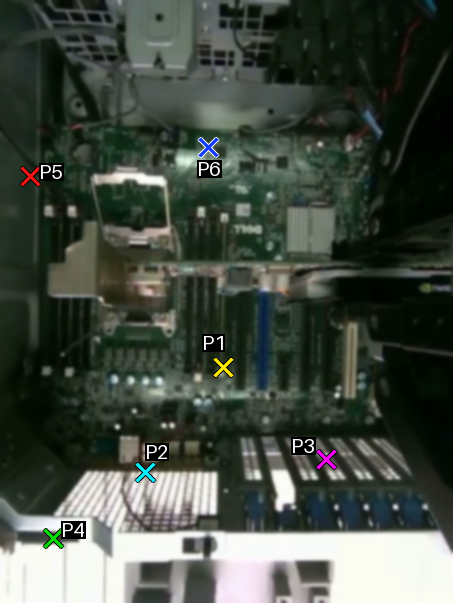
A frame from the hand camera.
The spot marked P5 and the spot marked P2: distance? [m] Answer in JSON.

{"value_m": 0.278}

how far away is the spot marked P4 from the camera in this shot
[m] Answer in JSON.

{"value_m": 0.236}

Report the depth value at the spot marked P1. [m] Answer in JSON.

{"value_m": 0.352}

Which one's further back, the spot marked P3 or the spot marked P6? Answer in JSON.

{"value": "spot marked P6"}

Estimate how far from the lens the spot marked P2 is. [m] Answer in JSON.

{"value_m": 0.328}

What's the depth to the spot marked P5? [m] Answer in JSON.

{"value_m": 0.349}

